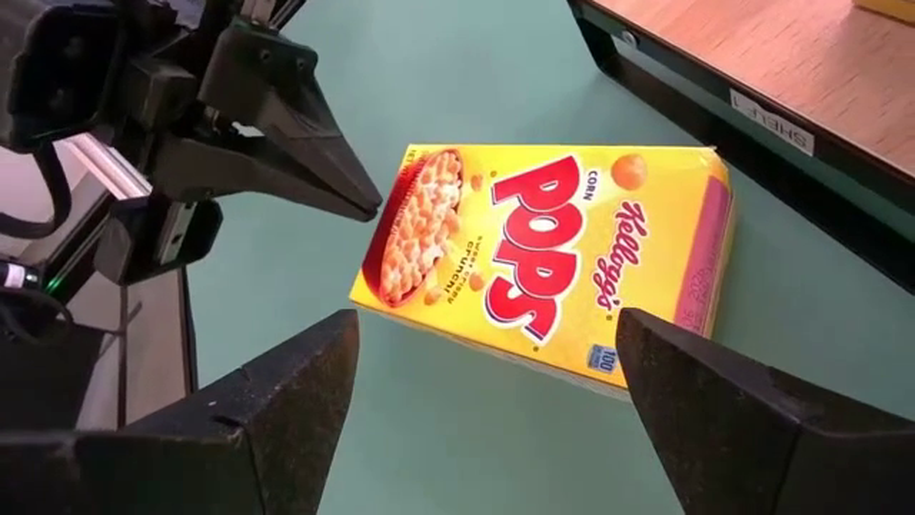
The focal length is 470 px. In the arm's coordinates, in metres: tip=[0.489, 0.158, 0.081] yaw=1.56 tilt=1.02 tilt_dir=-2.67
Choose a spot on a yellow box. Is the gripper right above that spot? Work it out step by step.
Yellow box: pixel (535, 236)
Where the gripper would land: (563, 365)
Gap right in the image ~ -0.003 m
Gap up in the image ~ 0.043 m
Image right, in the arm's axes = (cos(yaw), sin(yaw)) = (cos(1.56), sin(1.56)) = (0.011, 1.000)
Image up, in the arm's axes = (-sin(yaw), cos(yaw)) = (-1.000, 0.011)
Move = gap right * image right + gap up * image up = -0.003 * (0.011, 1.000) + 0.043 * (-1.000, 0.011) = (-0.043, -0.003) m
New position = tip + move = (0.489, 0.158) + (-0.043, -0.003) = (0.446, 0.155) m
Distance to move = sqrt((-0.043)**2 + (-0.003)**2) = 0.043 m
Lined up (within 0.02 m)? 0.043 >= 0.02, so no
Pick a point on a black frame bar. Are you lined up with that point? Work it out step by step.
Black frame bar: pixel (855, 229)
Where the gripper would land: (563, 365)
Gap right in the image ~ 0.080 m
Gap up in the image ~ 0.037 m
Image right, in the arm's axes = (cos(yaw), sin(yaw)) = (cos(1.56), sin(1.56)) = (0.011, 1.000)
Image up, in the arm's axes = (-sin(yaw), cos(yaw)) = (-1.000, 0.011)
Move = gap right * image right + gap up * image up = 0.080 * (0.011, 1.000) + 0.037 * (-1.000, 0.011) = (-0.036, 0.080) m
New position = tip + move = (0.489, 0.158) + (-0.036, 0.080) = (0.453, 0.238) m
Distance to move = sqrt((-0.036)**2 + 0.080**2) = 0.088 m
Lined up (within 0.02 m)? 0.088 >= 0.02, so no
